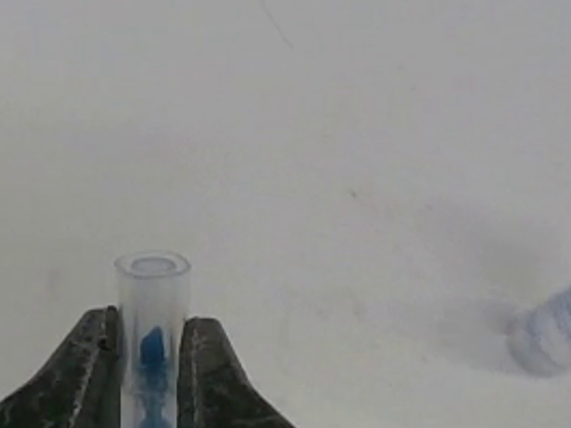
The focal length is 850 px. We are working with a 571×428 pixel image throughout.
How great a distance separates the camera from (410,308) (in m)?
0.406

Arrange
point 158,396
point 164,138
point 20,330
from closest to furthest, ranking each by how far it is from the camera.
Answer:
point 158,396 → point 20,330 → point 164,138

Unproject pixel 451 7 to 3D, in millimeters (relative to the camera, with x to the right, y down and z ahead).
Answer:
(88, -111, 472)

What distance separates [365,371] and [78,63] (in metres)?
0.209

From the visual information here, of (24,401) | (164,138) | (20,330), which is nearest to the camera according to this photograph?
(24,401)

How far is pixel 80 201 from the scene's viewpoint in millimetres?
400

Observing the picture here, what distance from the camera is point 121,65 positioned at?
16.92 inches

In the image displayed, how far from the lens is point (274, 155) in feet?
1.391

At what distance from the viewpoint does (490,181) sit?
0.437 m

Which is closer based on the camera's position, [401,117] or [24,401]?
[24,401]

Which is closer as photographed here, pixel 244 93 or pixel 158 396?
pixel 158 396

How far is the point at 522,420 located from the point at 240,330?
134 mm

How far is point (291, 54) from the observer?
447 millimetres

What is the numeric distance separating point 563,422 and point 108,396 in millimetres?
333

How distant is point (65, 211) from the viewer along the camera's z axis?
0.397 meters

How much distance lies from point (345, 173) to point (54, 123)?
0.480 feet

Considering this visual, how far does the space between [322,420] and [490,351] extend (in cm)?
8.6

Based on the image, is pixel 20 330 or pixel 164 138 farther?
pixel 164 138

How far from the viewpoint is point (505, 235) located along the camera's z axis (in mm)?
427

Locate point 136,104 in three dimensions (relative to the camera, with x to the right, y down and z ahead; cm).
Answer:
(-7.5, -5.5, 42.3)

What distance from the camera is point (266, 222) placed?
410 millimetres

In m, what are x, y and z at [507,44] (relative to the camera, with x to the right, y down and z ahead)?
(0.117, -0.090, 0.469)

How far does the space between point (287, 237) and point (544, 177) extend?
0.135 metres
